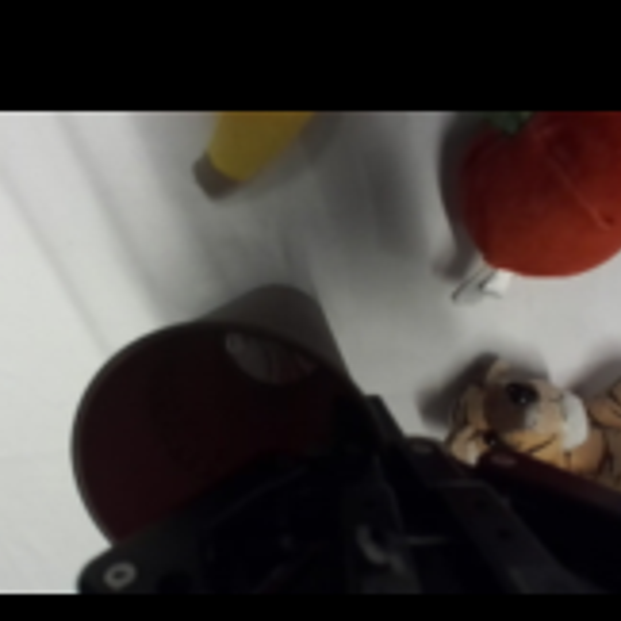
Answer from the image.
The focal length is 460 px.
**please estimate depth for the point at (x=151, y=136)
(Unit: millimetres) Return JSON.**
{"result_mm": 228}

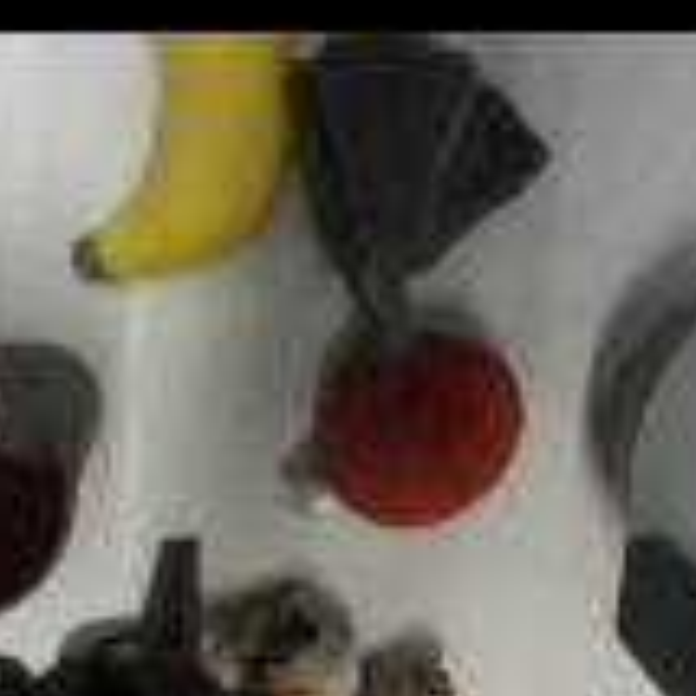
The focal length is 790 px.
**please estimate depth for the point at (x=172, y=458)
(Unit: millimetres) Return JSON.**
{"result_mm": 352}

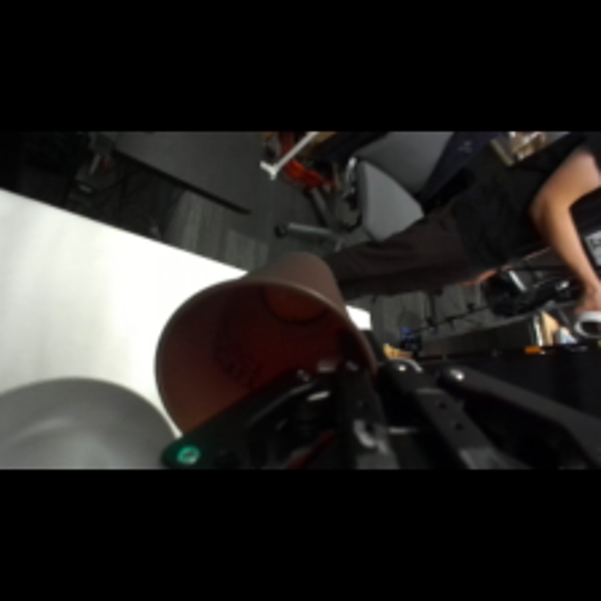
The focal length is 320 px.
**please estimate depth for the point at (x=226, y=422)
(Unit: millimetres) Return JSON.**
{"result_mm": 91}

